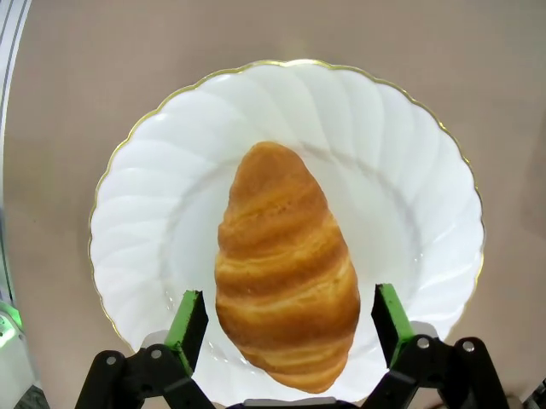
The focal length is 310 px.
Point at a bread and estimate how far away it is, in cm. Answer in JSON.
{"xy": [286, 256], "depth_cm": 11.9}
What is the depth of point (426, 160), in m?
0.14
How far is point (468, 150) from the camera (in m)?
0.14
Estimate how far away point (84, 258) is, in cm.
16.5
